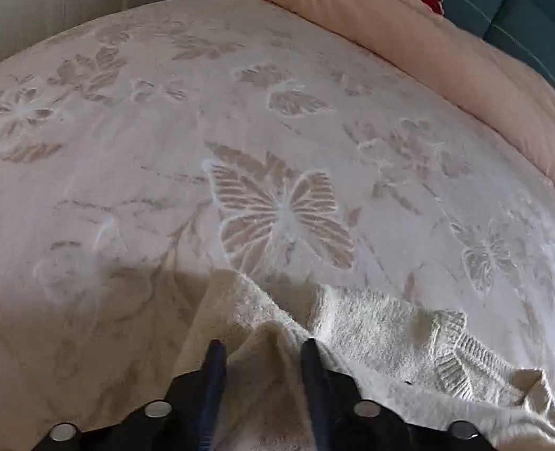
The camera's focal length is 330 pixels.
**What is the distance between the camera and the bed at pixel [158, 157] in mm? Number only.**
233

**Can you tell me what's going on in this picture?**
A black gripper is at a pale knitted garment lying on soft, light bedding patterned with butterflies and flowers.

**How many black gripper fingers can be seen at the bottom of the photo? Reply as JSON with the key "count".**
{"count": 2}

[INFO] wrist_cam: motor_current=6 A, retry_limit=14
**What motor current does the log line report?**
6 A

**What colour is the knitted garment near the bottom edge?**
It is a pale cream or off-white colour.

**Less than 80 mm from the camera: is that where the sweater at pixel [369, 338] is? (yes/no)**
no

